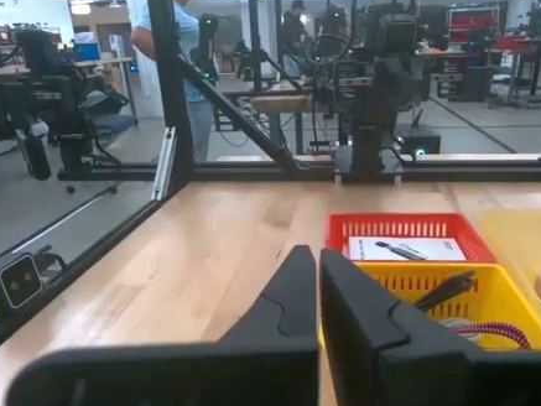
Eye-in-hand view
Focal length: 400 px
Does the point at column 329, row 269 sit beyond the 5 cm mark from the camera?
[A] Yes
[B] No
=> A
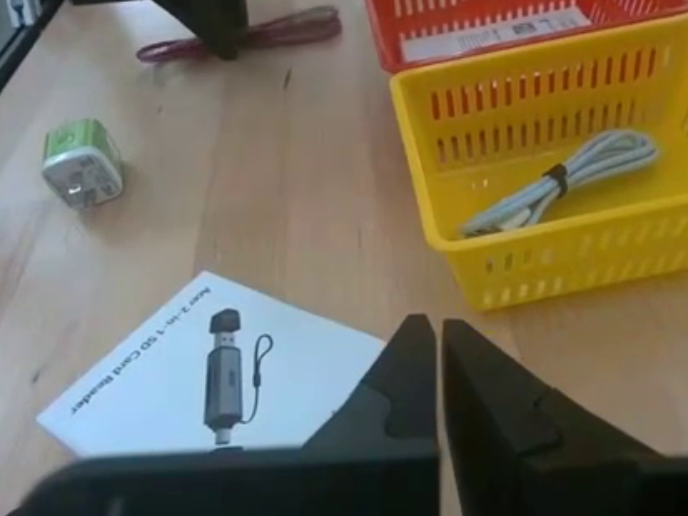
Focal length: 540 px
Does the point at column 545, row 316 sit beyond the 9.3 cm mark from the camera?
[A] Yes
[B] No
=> A
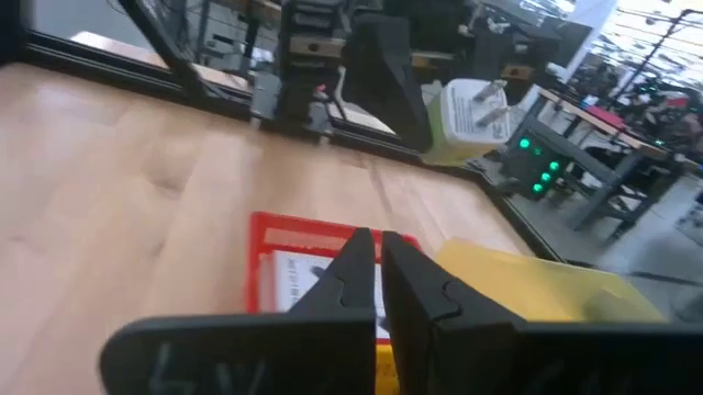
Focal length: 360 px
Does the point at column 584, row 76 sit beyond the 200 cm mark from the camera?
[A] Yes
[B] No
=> A
